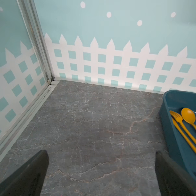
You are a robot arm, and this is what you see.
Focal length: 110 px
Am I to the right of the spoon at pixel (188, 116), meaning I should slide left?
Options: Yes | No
No
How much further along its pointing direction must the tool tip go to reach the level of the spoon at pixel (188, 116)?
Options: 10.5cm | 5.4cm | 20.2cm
20.2cm
